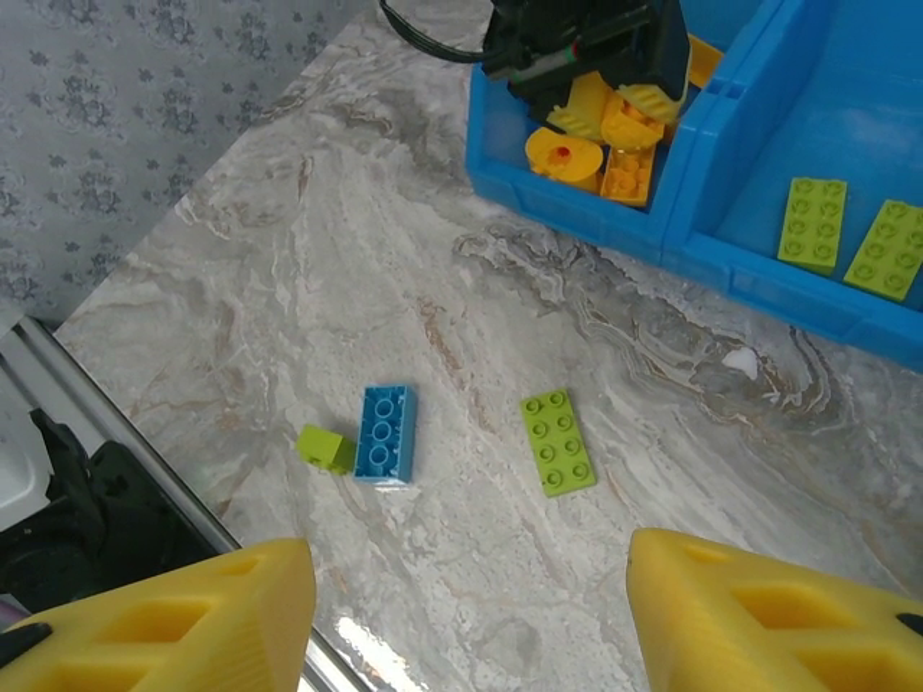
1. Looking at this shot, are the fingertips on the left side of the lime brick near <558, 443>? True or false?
True.
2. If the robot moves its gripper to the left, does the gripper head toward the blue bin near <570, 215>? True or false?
False.
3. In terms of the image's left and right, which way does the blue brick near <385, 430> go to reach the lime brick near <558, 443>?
Right.
